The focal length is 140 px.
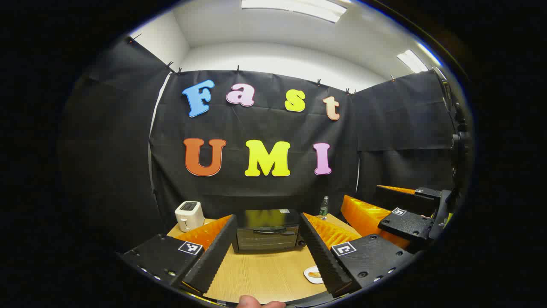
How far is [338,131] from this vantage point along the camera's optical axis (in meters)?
1.047

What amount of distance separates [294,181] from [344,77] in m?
1.362

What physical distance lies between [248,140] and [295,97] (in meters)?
0.554

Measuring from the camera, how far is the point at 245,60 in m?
0.958

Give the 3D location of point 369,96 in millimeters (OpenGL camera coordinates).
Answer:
(893, 640, -893)

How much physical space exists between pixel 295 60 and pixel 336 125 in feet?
2.838

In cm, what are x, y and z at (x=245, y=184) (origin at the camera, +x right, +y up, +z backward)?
(-18.8, -21.0, -90.6)

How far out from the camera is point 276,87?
988 mm

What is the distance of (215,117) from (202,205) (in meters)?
0.708

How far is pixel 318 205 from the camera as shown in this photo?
0.995 m

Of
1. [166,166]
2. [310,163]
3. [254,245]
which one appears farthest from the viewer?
[310,163]

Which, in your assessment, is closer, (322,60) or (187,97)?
(187,97)

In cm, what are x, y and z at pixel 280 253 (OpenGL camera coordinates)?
(3.5, -50.1, -48.2)

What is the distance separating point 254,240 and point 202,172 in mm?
614

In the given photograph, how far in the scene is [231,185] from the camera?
88.1 cm

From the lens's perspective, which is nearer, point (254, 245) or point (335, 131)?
point (254, 245)

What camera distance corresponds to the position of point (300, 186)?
3.213ft

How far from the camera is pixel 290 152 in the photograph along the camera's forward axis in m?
0.994

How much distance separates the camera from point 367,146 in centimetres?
95.2

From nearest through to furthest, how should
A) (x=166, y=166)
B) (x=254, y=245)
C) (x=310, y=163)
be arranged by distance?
(x=254, y=245) → (x=166, y=166) → (x=310, y=163)

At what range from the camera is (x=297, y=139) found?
1.012 metres

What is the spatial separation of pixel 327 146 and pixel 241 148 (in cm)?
66.7

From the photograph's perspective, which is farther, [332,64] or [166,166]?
[332,64]
